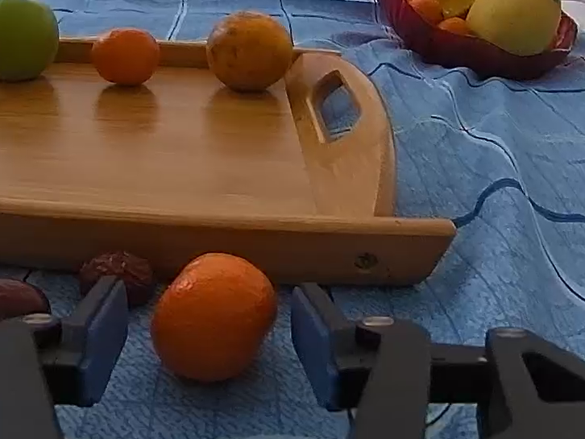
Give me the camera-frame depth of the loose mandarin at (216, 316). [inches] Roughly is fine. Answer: Approx. 6 inches.
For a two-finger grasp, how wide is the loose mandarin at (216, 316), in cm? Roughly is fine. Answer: Approx. 3 centimeters.
